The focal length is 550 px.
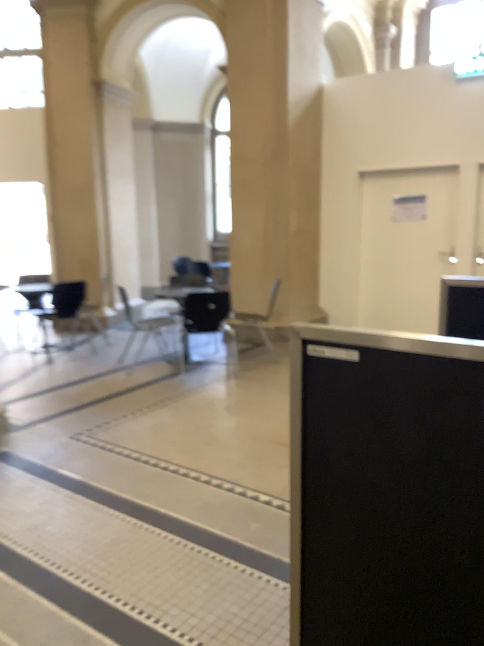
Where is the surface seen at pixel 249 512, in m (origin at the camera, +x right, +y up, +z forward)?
(0.03, -0.93, 2.67)

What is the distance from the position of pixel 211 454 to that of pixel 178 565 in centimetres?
111

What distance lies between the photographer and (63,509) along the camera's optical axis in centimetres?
273

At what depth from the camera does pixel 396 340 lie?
3.57 ft

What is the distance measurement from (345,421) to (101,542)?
1.70 m

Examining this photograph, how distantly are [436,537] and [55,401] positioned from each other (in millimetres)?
3728

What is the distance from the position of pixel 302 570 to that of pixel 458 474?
1.58ft

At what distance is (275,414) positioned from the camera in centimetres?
403

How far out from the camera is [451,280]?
2.16 metres

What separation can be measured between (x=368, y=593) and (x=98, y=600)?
127 centimetres

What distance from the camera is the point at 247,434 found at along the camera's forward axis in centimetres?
367

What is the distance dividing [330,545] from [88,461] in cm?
233

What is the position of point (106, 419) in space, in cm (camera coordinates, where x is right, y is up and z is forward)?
(-100, -71, 400)

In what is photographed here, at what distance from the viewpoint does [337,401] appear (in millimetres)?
1189

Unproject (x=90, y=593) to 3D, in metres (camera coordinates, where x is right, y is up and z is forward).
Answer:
(-0.59, -1.05, 2.12)

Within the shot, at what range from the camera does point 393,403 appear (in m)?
1.12

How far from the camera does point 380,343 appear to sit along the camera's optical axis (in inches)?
43.7

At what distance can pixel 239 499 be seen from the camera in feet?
9.18
